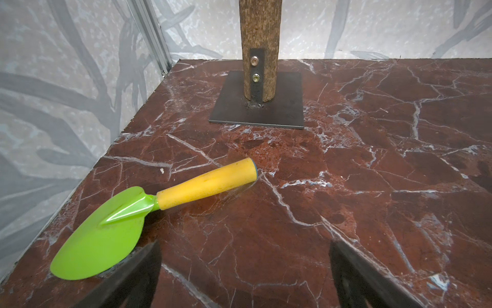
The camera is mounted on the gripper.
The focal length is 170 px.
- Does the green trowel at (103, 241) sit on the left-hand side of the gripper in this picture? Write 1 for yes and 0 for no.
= 1
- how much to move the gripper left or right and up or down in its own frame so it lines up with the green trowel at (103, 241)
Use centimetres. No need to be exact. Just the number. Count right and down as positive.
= -13, 5
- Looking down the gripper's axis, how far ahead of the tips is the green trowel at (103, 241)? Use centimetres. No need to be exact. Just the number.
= 4
